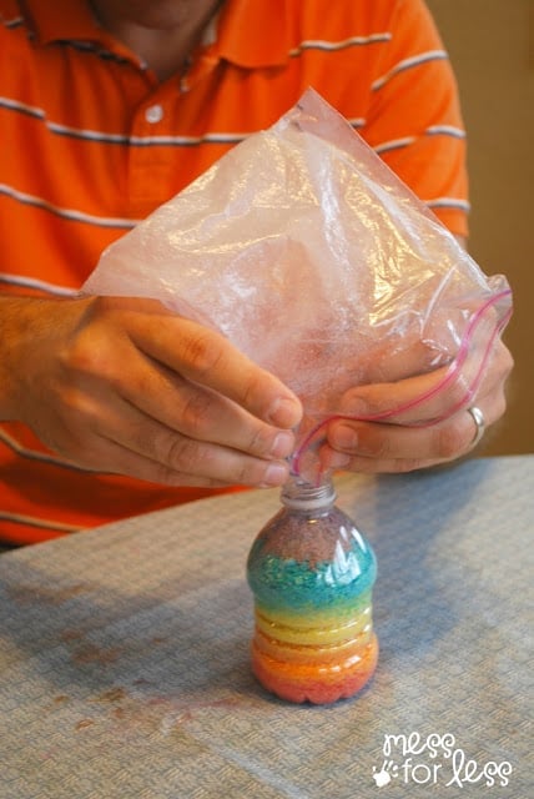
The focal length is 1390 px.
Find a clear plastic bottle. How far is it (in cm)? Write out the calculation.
Location: (312, 599)
Opposite edges: (307, 485), (317, 702)
Apparent size = √((317 − 307)² + (702 − 485)²) = 217 px
Actual size ≈ 11.6 cm
Depth = focal length × actual size ÷ apparent size = 1390 × 11.6 ÷ 217 = 74.3 cm
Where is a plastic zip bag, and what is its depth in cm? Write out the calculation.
Location: (318, 270)
Opposite edges: (161, 206), (490, 348)
Apparent size = √((490 − 161)² + (348 − 206)²) = 358 px
Actual size ≈ 18.7 cm
Depth = focal length × actual size ÷ apparent size = 1390 × 18.7 ÷ 358 = 72.6 cm
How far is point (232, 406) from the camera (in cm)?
70.2
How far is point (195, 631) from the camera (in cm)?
82.0
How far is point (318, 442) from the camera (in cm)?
73.6
